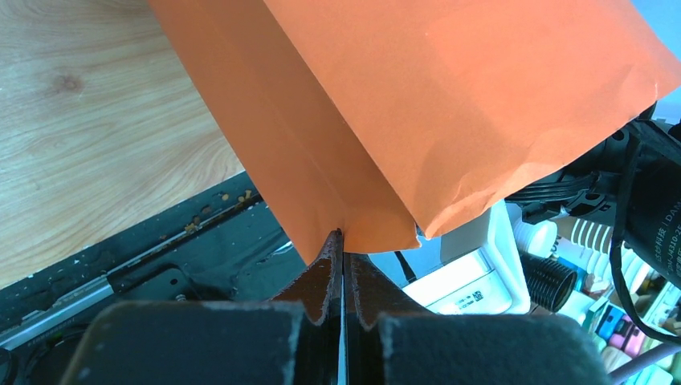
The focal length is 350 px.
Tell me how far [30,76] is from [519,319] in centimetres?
30.5

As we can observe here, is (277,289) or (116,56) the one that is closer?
(116,56)

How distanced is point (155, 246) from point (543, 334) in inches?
14.06

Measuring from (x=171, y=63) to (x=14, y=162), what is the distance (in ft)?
0.409

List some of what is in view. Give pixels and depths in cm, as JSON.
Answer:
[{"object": "orange paper bag", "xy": [450, 104], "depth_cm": 10.7}]

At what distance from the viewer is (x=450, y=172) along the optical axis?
0.347ft

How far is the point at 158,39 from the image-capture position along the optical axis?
25.8cm

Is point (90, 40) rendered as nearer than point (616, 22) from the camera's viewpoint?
No

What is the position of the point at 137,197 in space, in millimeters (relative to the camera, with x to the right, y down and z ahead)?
(-173, 1, 285)

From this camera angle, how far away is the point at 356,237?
0.437 feet

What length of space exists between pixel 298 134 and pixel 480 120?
0.070 metres

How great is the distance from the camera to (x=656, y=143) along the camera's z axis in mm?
148

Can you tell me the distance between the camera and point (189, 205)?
1.083 ft

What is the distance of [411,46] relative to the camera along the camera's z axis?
110 millimetres

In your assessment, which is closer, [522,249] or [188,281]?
[188,281]

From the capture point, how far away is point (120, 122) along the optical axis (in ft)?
0.853

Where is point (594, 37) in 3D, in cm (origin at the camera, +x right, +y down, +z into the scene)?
(8.3, -5.3, 11.5)

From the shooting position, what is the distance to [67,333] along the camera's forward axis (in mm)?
277
